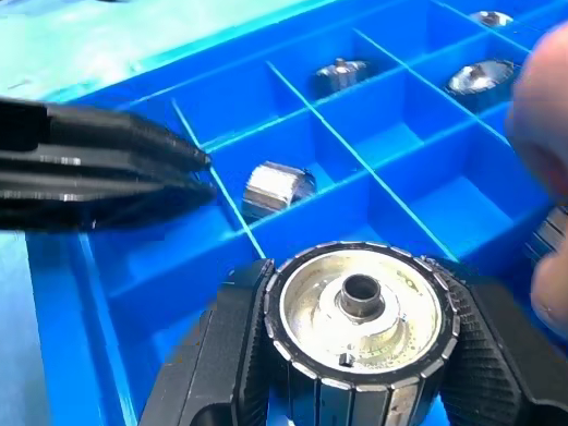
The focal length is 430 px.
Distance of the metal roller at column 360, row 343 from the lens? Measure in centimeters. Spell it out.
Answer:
Seven centimetres.
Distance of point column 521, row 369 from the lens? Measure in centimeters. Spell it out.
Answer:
Six centimetres.
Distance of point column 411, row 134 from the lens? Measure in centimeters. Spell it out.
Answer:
Twenty-two centimetres.
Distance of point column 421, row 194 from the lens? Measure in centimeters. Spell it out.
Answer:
Nineteen centimetres.
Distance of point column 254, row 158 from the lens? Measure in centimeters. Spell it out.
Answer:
Nineteen centimetres.
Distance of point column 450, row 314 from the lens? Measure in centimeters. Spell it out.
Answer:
Eight centimetres.
